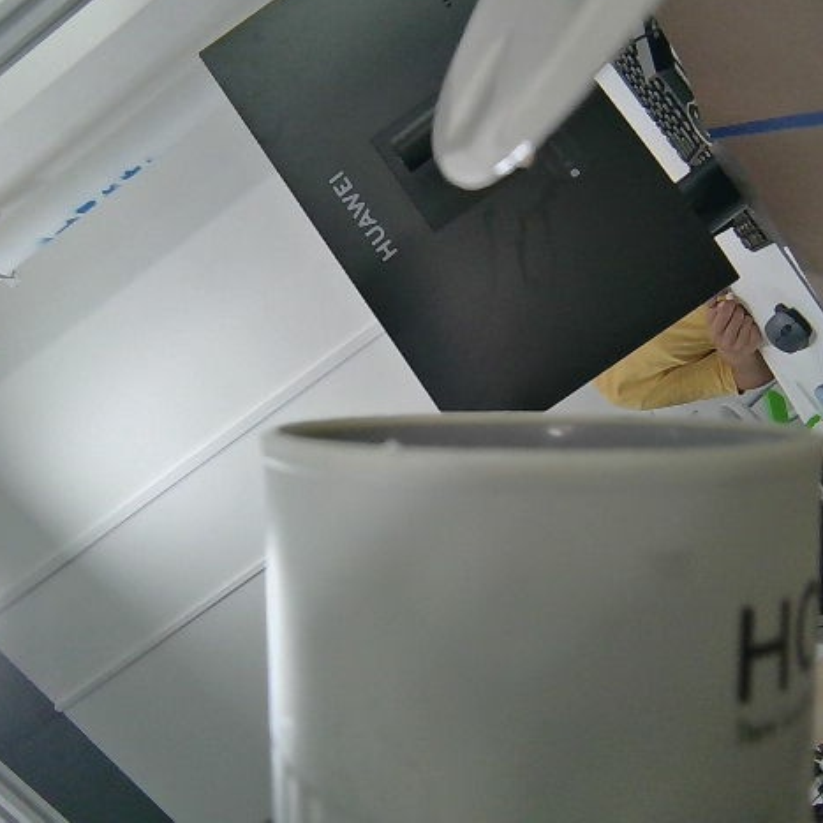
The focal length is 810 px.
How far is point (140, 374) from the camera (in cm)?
264.5
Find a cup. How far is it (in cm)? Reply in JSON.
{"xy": [541, 619], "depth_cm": 10.2}
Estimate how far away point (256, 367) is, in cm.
266.7
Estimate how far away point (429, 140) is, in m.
0.749
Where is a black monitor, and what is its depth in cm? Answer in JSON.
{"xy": [519, 286], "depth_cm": 80.1}
